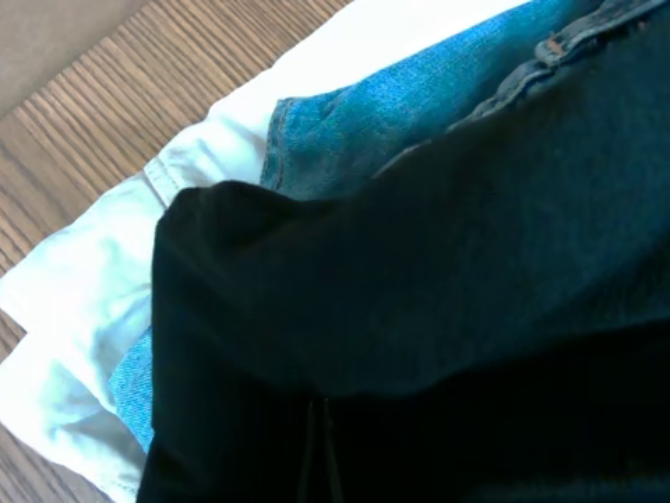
<question>Who's closer to the camera, the spot at (3, 194) or the spot at (70, 343)? Reply in plain English.</question>
<answer>The spot at (70, 343) is closer to the camera.</answer>
<question>Can you tell how far the spot at (84, 296) is from the camera in meters? Reply in plain English.</question>
<answer>Around 0.142 m.</answer>
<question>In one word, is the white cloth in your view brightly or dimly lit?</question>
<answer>Brightly</answer>
<question>If you stretched a string from the white cloth near (84, 281) straight to the spot at (84, 296), how long would it be in meters? Reply in plain English.</question>
<answer>About 0.005 m, straight-line.</answer>
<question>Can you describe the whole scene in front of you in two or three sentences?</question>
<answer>A very dark, nearly black piece of fabric fills much of the view, lying over blue denim and a white or pale cloth. The pile rests on a brown surface with a striped wood grain, and a plain greyish-brown area shows in the top left corner.</answer>
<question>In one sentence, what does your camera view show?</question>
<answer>It shows a pile of fabric items in black, blue denim and white lying on a wood-grain surface.</answer>
<question>Is the spot at (137, 143) nearer to the camera than the white cloth near (84, 281), or the other way round? Reply in plain English.</question>
<answer>The white cloth near (84, 281), I think.</answer>
